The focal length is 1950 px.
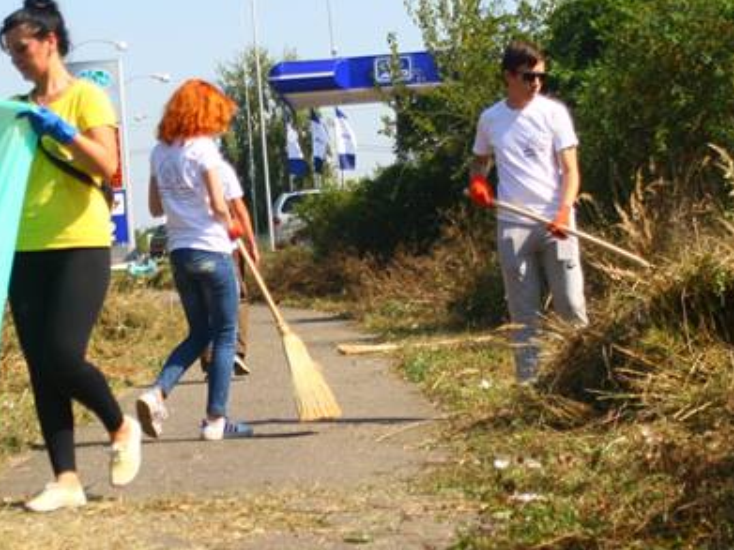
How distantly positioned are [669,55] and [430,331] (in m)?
3.58

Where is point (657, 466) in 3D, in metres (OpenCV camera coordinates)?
(0.96, 0.63, 6.50)

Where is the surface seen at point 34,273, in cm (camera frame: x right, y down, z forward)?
(-124, -1, 724)

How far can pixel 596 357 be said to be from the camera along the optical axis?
9.02 m

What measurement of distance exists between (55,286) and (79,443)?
2709mm

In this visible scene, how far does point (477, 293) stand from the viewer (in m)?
18.4

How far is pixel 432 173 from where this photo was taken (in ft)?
88.3

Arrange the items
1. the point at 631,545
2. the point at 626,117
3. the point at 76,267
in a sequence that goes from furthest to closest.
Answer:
the point at 626,117 > the point at 76,267 > the point at 631,545

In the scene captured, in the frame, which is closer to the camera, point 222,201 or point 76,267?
point 76,267

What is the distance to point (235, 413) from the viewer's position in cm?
1120

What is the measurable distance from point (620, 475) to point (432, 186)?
20131mm

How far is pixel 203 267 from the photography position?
9771mm

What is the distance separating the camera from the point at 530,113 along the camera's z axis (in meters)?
10.2

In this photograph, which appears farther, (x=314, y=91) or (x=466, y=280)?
(x=314, y=91)

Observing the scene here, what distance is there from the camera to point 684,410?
23.0 feet

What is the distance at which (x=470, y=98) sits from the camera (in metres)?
26.0

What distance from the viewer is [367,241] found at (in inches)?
1101

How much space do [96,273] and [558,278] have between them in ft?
11.5

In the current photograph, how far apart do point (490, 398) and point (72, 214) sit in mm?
3620

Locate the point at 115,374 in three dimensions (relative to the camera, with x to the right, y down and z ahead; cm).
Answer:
(-183, 73, 1419)

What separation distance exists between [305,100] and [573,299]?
42.9m

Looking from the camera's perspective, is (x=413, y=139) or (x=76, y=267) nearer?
(x=76, y=267)

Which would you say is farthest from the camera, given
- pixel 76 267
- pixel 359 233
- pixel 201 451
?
pixel 359 233
